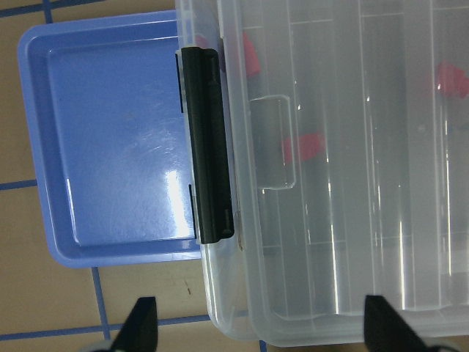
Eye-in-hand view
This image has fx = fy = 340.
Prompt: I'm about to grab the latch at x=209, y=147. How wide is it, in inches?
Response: ~1.3 in

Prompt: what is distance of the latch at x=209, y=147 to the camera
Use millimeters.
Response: ~311 mm

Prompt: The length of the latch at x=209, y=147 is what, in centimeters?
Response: ~17.7 cm

